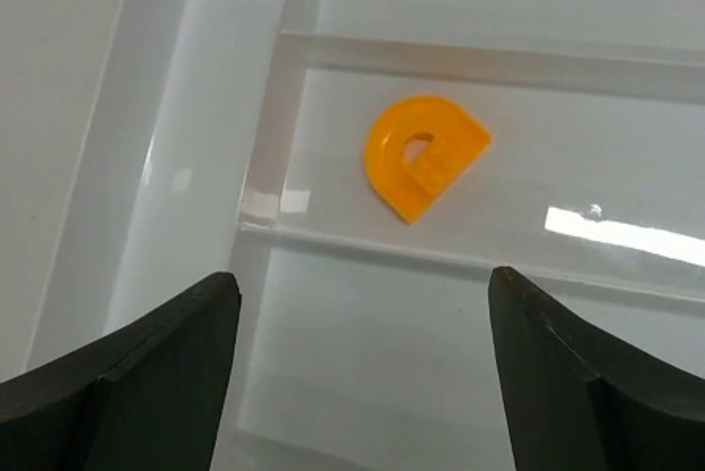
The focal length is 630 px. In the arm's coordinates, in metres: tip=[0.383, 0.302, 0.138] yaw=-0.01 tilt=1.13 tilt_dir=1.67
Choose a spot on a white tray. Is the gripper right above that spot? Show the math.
White tray: pixel (658, 24)
Spot straight below the gripper: (433, 313)
Offset right in the picture ≈ 0.096 m
Offset up in the picture ≈ 0.109 m
Picture right, in the arm's axes = (cos(yaw), sin(yaw)) = (cos(-0.01), sin(-0.01)) = (1.000, -0.010)
Picture up, in the arm's axes = (-sin(yaw), cos(yaw)) = (0.010, 1.000)
Move = offset right × picture right + offset up × picture up = 0.096 × (1.000, -0.010) + 0.109 × (0.010, 1.000) = (0.097, 0.108) m
New position = tip + move = (0.383, 0.302) + (0.097, 0.108) = (0.480, 0.410) m
Distance to move = √(0.097² + 0.108²) = 0.145 m
Lined up (within 0.02 m)? 0.145 ≥ 0.02, so no
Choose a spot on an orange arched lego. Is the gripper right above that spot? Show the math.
Orange arched lego: pixel (453, 135)
Spot straight below the gripper: (433, 313)
Offset right in the picture ≈ 0.012 m
Offset up in the picture ≈ 0.068 m
Picture right, in the arm's axes = (cos(yaw), sin(yaw)) = (cos(-0.01), sin(-0.01)) = (1.000, -0.010)
Picture up, in the arm's axes = (-sin(yaw), cos(yaw)) = (0.010, 1.000)
Move = offset right × picture right + offset up × picture up = 0.012 × (1.000, -0.010) + 0.068 × (0.010, 1.000) = (0.013, 0.068) m
New position = tip + move = (0.383, 0.302) + (0.013, 0.068) = (0.396, 0.370) m
Distance to move = √(0.013² + 0.068²) = 0.069 m
Lined up (within 0.02 m)? 0.069 ≥ 0.02, so no
